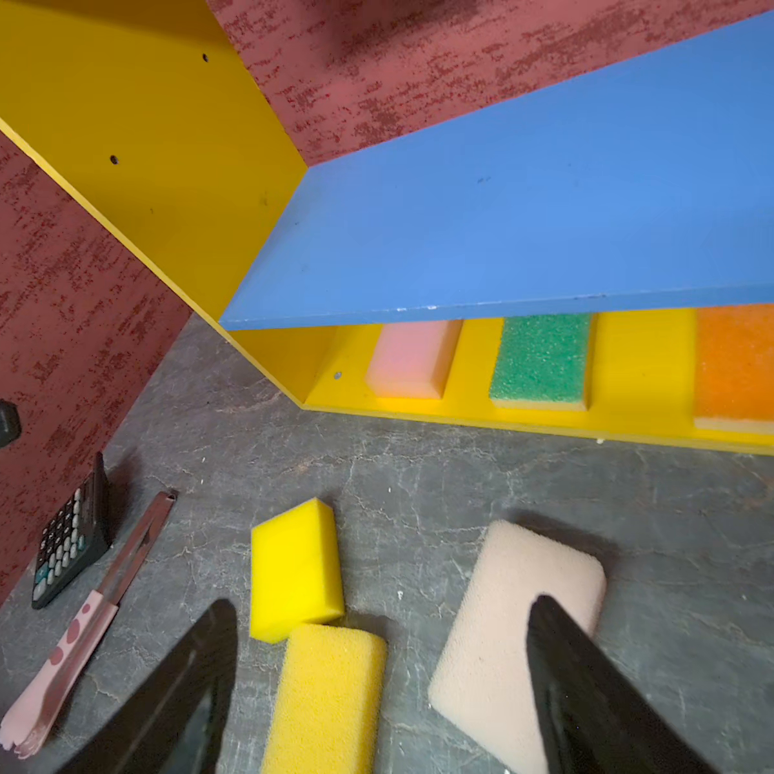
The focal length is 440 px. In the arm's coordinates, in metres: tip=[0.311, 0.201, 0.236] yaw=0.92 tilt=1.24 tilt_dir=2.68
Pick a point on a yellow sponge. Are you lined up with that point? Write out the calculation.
Yellow sponge: pixel (324, 724)
Where the gripper would land if it went straight down: (562, 720)
Gap right in the picture ≈ -0.141 m
Gap up in the picture ≈ 0.003 m
Picture right, in the arm's axes = (cos(yaw), sin(yaw)) = (cos(0.92), sin(0.92)) = (0.606, 0.796)
Picture up, in the arm's axes = (-sin(yaw), cos(yaw)) = (-0.796, 0.606)
Move = gap right * picture right + gap up * picture up = -0.141 * (0.606, 0.796) + 0.003 * (-0.796, 0.606) = (-0.088, -0.110) m
Target = tip + move = (0.311, 0.201) + (-0.088, -0.110) = (0.223, 0.091) m
Length of the move = sqrt((-0.088)^2 + (-0.110)^2) = 0.141 m
Lined up (within 0.02 m)? 0.141 >= 0.02, so no
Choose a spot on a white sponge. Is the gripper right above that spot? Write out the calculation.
White sponge: pixel (526, 565)
Where the gripper would land if it went straight down: (562, 720)
Gap right in the picture ≈ 0.004 m
Gap up in the picture ≈ 0.071 m
Picture right, in the arm's axes = (cos(yaw), sin(yaw)) = (cos(0.92), sin(0.92)) = (0.606, 0.796)
Picture up, in the arm's axes = (-sin(yaw), cos(yaw)) = (-0.796, 0.606)
Move = gap right * picture right + gap up * picture up = 0.004 * (0.606, 0.796) + 0.071 * (-0.796, 0.606) = (-0.054, 0.046) m
Target = tip + move = (0.311, 0.201) + (-0.054, 0.046) = (0.257, 0.247) m
Length of the move = sqrt((-0.054)^2 + 0.046^2) = 0.071 m
Lined up (within 0.02 m)? 0.071 >= 0.02, so no
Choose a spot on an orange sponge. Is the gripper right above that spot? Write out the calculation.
Orange sponge: pixel (771, 350)
Where the gripper would land if it went straight down: (562, 720)
Gap right in the picture ≈ 0.175 m
Gap up in the picture ≈ 0.158 m
Picture right, in the arm's axes = (cos(yaw), sin(yaw)) = (cos(0.92), sin(0.92)) = (0.606, 0.796)
Picture up, in the arm's axes = (-sin(yaw), cos(yaw)) = (-0.796, 0.606)
Move = gap right * picture right + gap up * picture up = 0.175 * (0.606, 0.796) + 0.158 * (-0.796, 0.606) = (-0.020, 0.235) m
Target = tip + move = (0.311, 0.201) + (-0.020, 0.235) = (0.291, 0.436) m
Length of the move = sqrt((-0.020)^2 + 0.235^2) = 0.236 m
Lined up (within 0.02 m)? 0.236 >= 0.02, so no
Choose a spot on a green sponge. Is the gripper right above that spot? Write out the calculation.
Green sponge: pixel (544, 350)
Where the gripper would land if it went straight down: (562, 720)
Gap right in the picture ≈ 0.054 m, ignoring height (the point only appears left of the landing spot because of the viewpoint)
Gap up in the picture ≈ 0.212 m
Picture right, in the arm's axes = (cos(yaw), sin(yaw)) = (cos(0.92), sin(0.92)) = (0.606, 0.796)
Picture up, in the arm's axes = (-sin(yaw), cos(yaw)) = (-0.796, 0.606)
Move = gap right * picture right + gap up * picture up = 0.054 * (0.606, 0.796) + 0.212 * (-0.796, 0.606) = (-0.136, 0.171) m
Target = tip + move = (0.311, 0.201) + (-0.136, 0.171) = (0.175, 0.372) m
Length of the move = sqrt((-0.136)^2 + 0.171^2) = 0.218 m
Lined up (within 0.02 m)? 0.218 >= 0.02, so no
